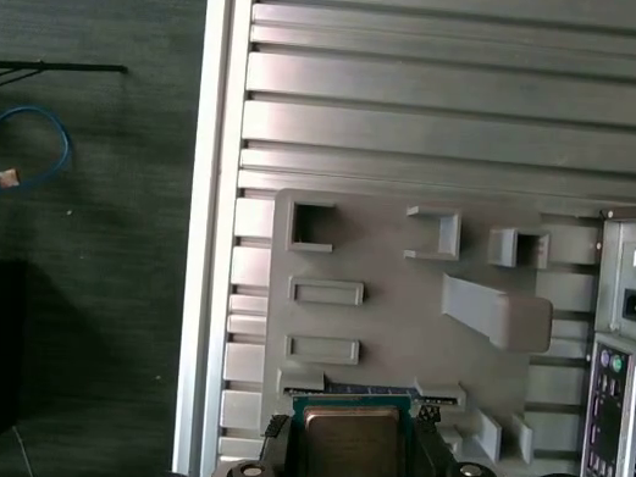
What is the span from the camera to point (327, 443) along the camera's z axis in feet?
0.488

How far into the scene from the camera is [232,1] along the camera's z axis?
1.317ft

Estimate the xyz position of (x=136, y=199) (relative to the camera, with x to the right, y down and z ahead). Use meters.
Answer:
(-0.464, -0.100, 1.238)

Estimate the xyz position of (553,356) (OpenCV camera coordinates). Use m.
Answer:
(0.200, 0.101, 0.406)

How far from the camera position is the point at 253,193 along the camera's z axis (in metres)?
0.403

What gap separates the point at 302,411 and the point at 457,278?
24.5 cm

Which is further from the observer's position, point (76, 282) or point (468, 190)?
point (76, 282)

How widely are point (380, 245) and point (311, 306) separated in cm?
7.4

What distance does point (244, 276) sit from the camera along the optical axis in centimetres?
39.9

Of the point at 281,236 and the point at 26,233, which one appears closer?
the point at 281,236

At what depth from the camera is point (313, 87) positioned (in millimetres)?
398

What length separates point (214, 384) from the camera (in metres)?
0.399

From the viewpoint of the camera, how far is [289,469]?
129 mm

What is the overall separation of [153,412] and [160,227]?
0.477 m

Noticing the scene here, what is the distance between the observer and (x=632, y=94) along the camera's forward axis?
40.0 cm

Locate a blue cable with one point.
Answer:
(65, 139)

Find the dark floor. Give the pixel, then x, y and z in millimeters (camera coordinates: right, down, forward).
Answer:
[66,253], at (-645, 38, 1239)

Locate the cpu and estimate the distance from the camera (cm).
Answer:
(352, 449), 14.9 cm

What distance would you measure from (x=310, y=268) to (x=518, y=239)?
0.544ft

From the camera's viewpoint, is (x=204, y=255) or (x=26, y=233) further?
(x=26, y=233)
